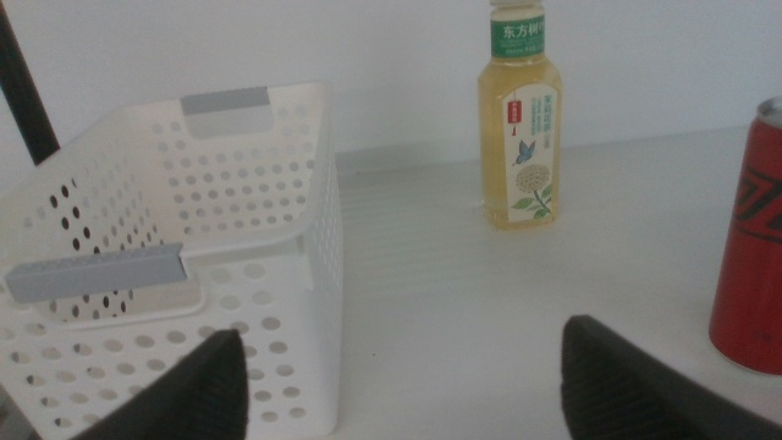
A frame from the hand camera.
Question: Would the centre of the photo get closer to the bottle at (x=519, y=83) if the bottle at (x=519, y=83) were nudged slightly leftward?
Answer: yes

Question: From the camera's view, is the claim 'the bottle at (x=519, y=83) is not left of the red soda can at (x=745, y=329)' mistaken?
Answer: yes

